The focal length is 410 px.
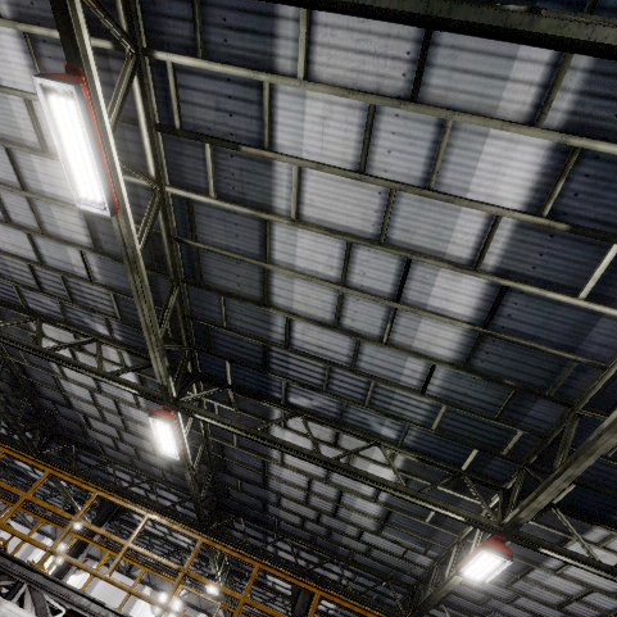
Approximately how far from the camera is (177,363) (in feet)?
33.9

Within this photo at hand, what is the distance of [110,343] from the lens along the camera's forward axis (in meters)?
10.7

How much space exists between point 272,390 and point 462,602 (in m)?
10.3

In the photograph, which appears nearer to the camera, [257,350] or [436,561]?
[257,350]

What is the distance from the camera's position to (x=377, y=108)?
17.4 feet

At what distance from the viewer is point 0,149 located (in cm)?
822

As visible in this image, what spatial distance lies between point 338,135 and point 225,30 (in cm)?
185

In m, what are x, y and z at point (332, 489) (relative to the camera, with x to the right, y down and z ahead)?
(0.71, 5.21, 11.30)

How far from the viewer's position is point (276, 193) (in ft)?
21.4

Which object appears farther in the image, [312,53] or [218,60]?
[218,60]

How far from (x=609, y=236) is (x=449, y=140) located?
2278 mm

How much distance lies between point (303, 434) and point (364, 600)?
292 inches

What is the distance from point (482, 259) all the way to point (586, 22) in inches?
112

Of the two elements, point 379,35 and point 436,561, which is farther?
point 436,561

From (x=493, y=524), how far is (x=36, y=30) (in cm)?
1127

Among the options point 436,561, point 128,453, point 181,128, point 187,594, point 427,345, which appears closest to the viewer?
point 181,128

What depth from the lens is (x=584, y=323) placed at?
5.81 metres

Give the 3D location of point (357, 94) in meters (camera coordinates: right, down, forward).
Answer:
(0.60, -2.56, 5.23)

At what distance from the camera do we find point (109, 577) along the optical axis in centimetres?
577

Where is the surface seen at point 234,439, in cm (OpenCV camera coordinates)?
(-212, 379, 1151)

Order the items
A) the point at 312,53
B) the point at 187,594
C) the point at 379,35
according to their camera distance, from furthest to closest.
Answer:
the point at 187,594 > the point at 312,53 > the point at 379,35

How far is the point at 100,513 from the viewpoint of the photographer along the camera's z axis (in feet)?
46.9

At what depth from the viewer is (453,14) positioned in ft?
11.7
